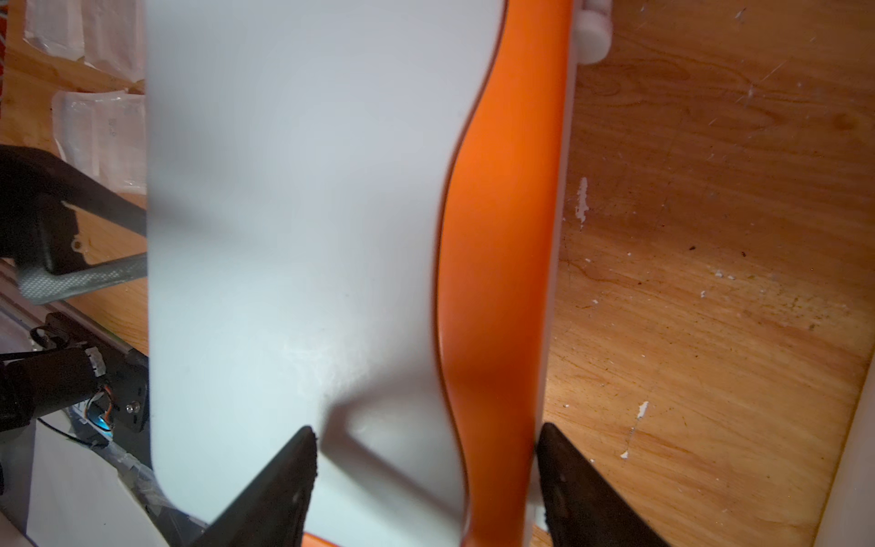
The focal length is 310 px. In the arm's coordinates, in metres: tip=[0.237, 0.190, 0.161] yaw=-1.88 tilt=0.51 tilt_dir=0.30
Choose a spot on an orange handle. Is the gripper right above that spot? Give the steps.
Orange handle: at (492, 283)
Where the gripper would land: (490, 328)
Error right in the image ≈ 0.019 m
Error up in the image ≈ 0.048 m
Image right, in the arm's axes = (cos(yaw), sin(yaw)) = (cos(-1.88), sin(-1.88)) = (-0.304, -0.953)
Image up, in the arm's axes = (-sin(yaw), cos(yaw)) = (0.953, -0.304)
Move = error right · image right + error up · image up = 0.019 · (-0.304, -0.953) + 0.048 · (0.953, -0.304) = (0.040, -0.033) m
Goal = tip + move = (0.237, 0.190) + (0.040, -0.033) = (0.277, 0.157) m
Distance to move = √(0.040² + (-0.033)²) = 0.052 m
Lined up (within 0.02 m)? 0.052 ≥ 0.02, so no
